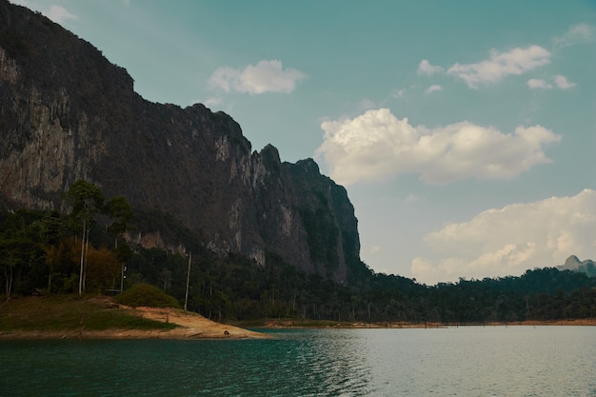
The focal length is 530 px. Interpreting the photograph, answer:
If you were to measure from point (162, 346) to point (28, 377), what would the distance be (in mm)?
29471

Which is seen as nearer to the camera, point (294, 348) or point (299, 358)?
point (299, 358)

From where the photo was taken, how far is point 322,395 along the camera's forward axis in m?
38.2

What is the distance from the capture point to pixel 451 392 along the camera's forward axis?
40.8m

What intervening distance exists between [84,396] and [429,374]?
1267 inches

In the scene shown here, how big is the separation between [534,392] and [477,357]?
31.5m

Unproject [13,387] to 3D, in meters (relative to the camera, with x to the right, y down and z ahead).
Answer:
(-20.59, 13.66, 38.09)

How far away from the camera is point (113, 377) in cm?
4288

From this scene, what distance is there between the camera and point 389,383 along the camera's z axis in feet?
149

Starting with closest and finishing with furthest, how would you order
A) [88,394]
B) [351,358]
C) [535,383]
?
[88,394], [535,383], [351,358]

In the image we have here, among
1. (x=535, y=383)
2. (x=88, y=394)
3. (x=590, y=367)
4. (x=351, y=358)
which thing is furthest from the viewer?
(x=351, y=358)

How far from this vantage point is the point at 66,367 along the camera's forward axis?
159ft

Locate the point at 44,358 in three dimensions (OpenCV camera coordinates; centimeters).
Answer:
(-2632, 1659, 5453)

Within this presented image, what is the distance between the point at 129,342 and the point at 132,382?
122 feet

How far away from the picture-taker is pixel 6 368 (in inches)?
1850

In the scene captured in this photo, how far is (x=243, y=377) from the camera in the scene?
1785 inches

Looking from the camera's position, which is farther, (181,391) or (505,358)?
(505,358)

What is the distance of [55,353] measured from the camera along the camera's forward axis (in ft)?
194

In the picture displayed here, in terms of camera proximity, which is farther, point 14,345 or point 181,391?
point 14,345

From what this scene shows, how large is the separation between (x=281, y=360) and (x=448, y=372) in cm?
1883

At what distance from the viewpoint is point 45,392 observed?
35969mm

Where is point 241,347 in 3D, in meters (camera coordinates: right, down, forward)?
(-8.07, 21.29, 74.88)

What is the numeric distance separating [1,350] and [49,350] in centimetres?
613
